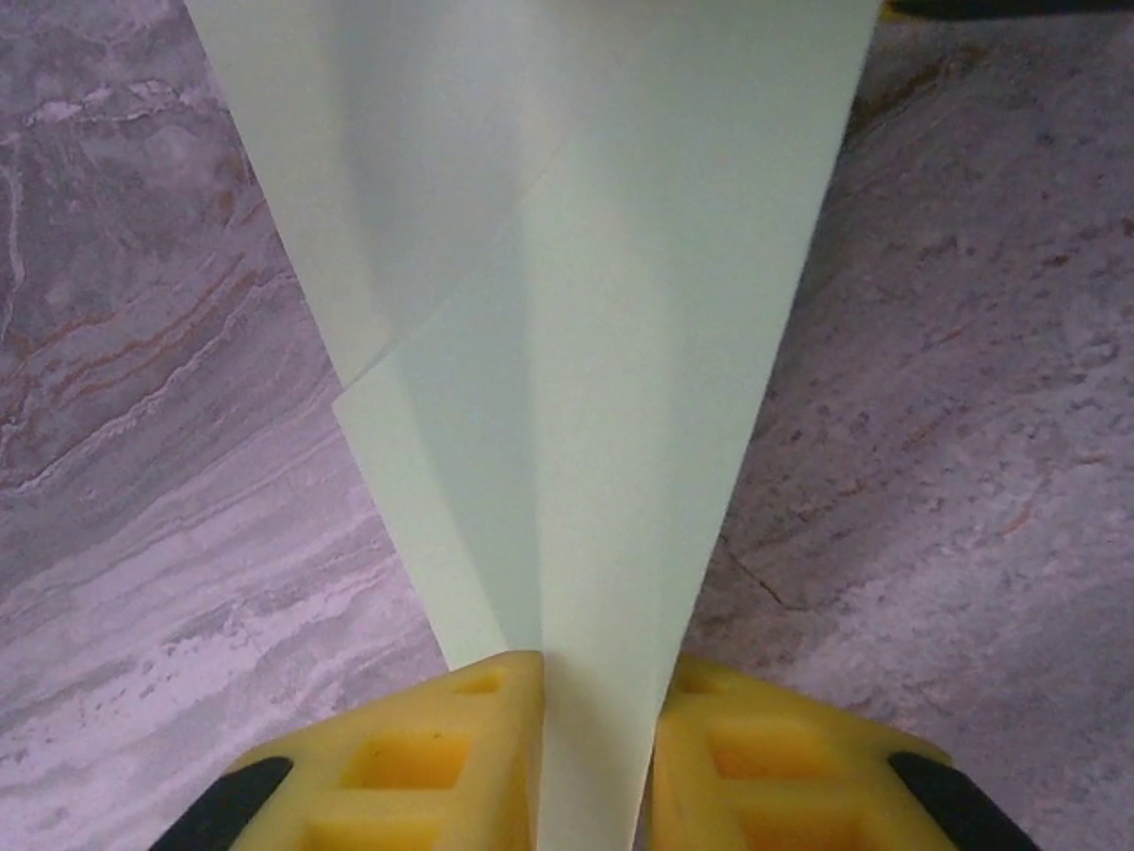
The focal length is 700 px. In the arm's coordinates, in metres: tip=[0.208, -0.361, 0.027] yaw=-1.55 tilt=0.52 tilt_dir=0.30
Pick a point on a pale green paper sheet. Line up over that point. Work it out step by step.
Pale green paper sheet: at (550, 429)
Going straight down, the gripper lands at: (585, 688)
Error right in the image ≈ -0.005 m
Error up in the image ≈ 0.035 m
Image right, in the arm's axes = (cos(yaw), sin(yaw)) = (cos(-1.55), sin(-1.55)) = (0.021, -1.000)
Image up, in the arm's axes = (-sin(yaw), cos(yaw)) = (1.000, 0.021)
Move = error right · image right + error up · image up = -0.005 · (0.021, -1.000) + 0.035 · (1.000, 0.021) = (0.035, 0.006) m
New position = tip + move = (0.208, -0.361) + (0.035, 0.006) = (0.243, -0.355) m
Distance to move = √(0.035² + 0.006²) = 0.036 m
Lined up to begin with (within 0.02 m)? 0.036 ≥ 0.02, so no
